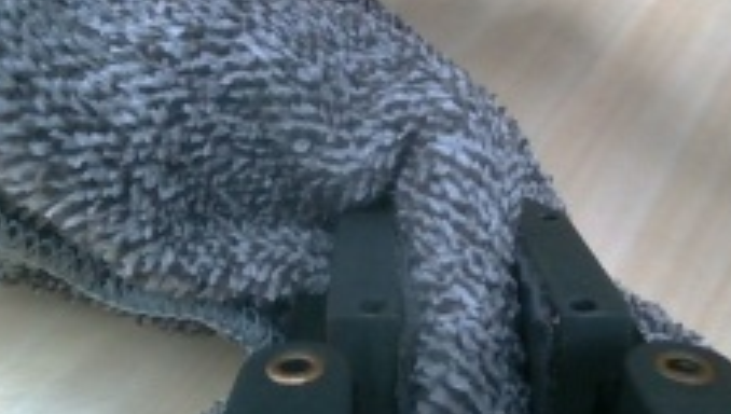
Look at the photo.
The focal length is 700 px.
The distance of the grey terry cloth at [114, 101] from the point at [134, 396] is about 6cm.
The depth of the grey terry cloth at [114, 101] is 8cm.
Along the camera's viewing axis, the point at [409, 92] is 10cm out.
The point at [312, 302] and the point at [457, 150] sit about 3cm from each other.
